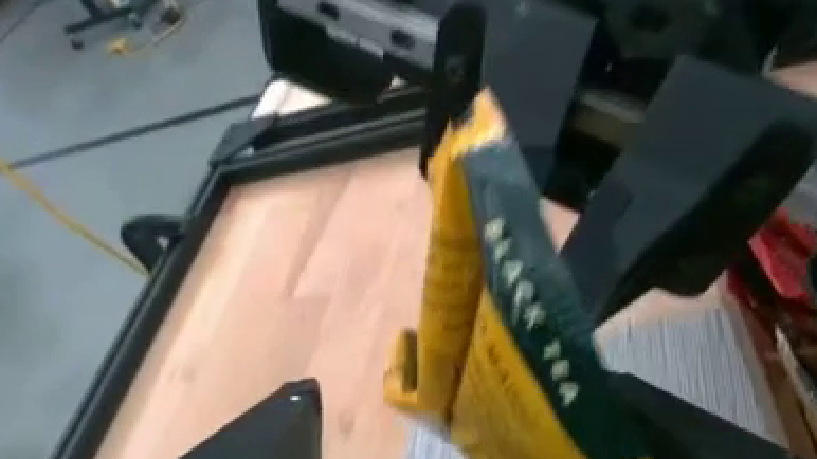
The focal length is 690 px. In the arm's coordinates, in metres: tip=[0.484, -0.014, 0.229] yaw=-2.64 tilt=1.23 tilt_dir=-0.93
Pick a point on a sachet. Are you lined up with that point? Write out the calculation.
Sachet: pixel (521, 343)
Where the gripper would land if lowered straight down: (451, 392)
Error right in the image ≈ 0.016 m
Error up in the image ≈ -0.013 m (measured parallel to the ground, though from here the point appears above the landing spot)
Image right, in the arm's axes = (cos(yaw), sin(yaw)) = (cos(-2.64), sin(-2.64)) = (-0.877, -0.481)
Image up, in the arm's axes = (-sin(yaw), cos(yaw)) = (0.481, -0.877)
Move = error right · image right + error up · image up = 0.016 · (-0.877, -0.481) + (-0.013) · (0.481, -0.877) = (-0.020, 0.004) m
New position = tip + move = (0.484, -0.014) + (-0.020, 0.004) = (0.464, -0.010) m
Length of the move = √((-0.020)² + 0.004²) = 0.02040 m
Lined up (within 0.02 m)? 0.02040 ≥ 0.02, so no
